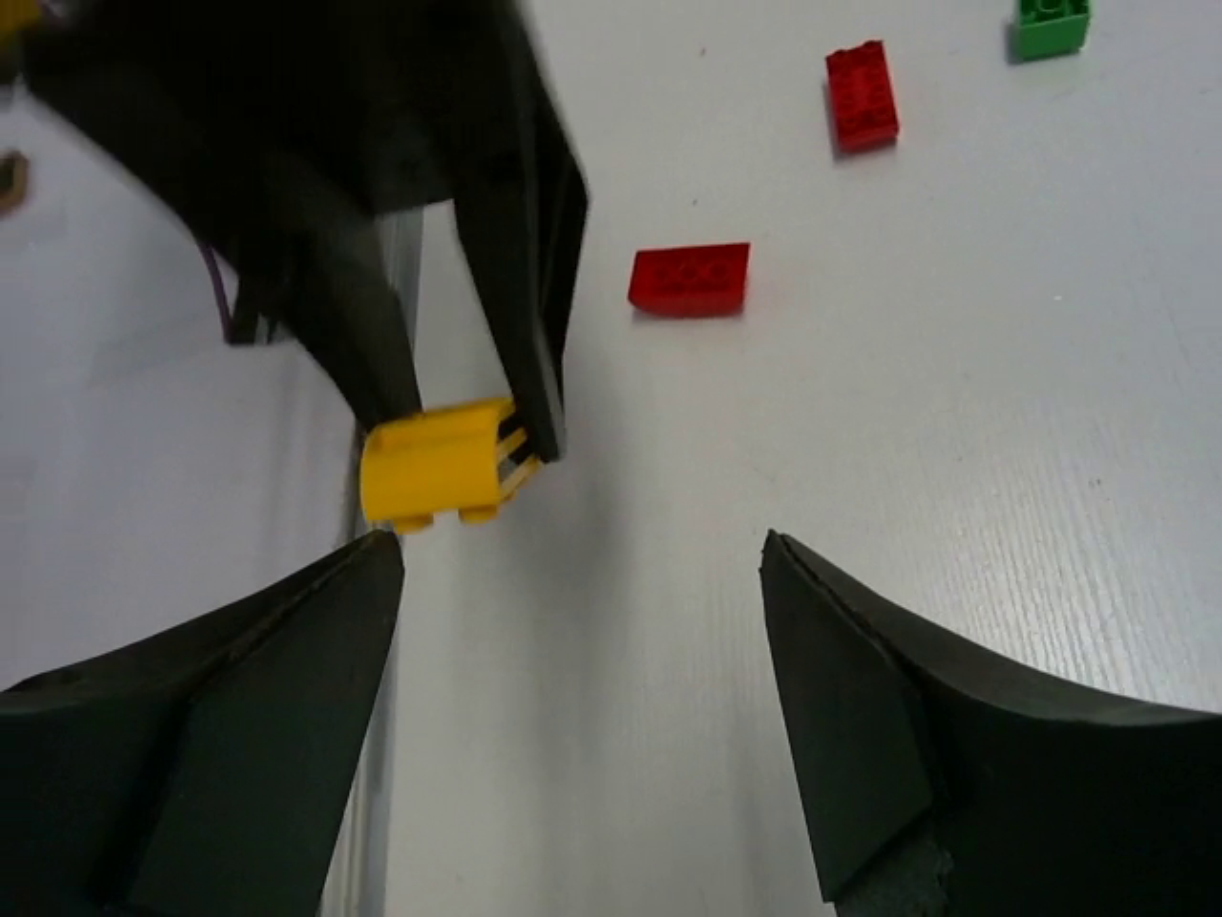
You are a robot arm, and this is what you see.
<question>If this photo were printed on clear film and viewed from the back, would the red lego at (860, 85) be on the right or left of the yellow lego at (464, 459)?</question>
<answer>Left.</answer>
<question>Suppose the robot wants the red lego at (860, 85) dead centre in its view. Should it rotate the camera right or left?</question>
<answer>Right.</answer>
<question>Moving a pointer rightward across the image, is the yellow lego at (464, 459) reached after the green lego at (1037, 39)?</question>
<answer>No.</answer>
